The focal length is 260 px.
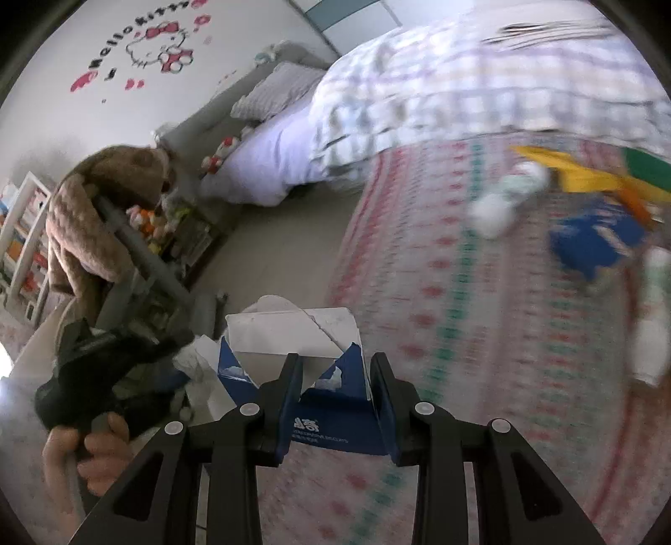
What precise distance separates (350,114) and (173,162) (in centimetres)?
155.7

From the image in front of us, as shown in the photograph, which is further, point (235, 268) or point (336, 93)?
point (235, 268)

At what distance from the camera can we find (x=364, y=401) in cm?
9.8

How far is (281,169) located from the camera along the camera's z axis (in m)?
0.744

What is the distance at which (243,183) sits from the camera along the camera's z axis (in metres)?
1.031

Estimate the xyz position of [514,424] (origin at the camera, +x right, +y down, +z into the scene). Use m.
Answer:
(0.114, 0.083, 0.121)

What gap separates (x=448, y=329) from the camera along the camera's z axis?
0.185 m

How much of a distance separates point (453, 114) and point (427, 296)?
9.31 inches

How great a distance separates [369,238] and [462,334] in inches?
6.20

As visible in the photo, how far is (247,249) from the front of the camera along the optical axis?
1.270 metres

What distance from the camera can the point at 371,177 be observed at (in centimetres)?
35.4

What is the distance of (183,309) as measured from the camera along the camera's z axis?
99.2cm

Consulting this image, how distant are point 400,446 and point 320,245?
2.876 ft

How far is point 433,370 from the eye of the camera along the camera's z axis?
0.575 ft

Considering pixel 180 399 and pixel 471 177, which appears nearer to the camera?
pixel 471 177

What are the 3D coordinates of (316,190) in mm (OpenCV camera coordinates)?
(-97, -504, 1178)

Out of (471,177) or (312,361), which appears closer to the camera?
(312,361)

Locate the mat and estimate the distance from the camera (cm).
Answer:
(482, 336), 16.6 cm

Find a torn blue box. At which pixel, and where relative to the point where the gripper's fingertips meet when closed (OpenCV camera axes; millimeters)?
(327,403), offset (-5, 10, -26)
